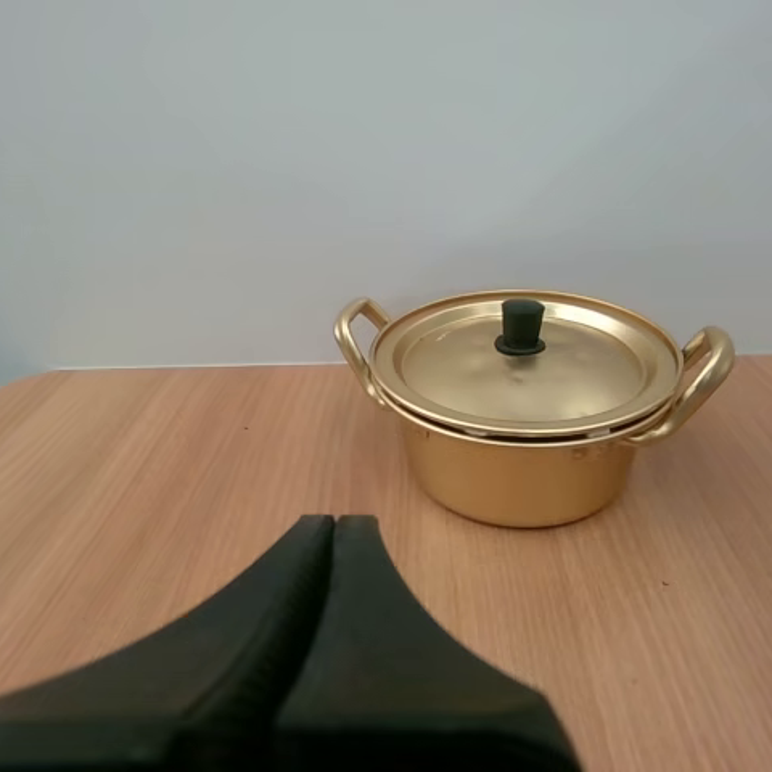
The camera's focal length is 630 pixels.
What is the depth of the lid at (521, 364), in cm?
32.1
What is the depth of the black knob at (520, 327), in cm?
33.2
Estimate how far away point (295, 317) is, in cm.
49.3
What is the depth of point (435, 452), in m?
0.308
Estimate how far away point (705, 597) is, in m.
0.281
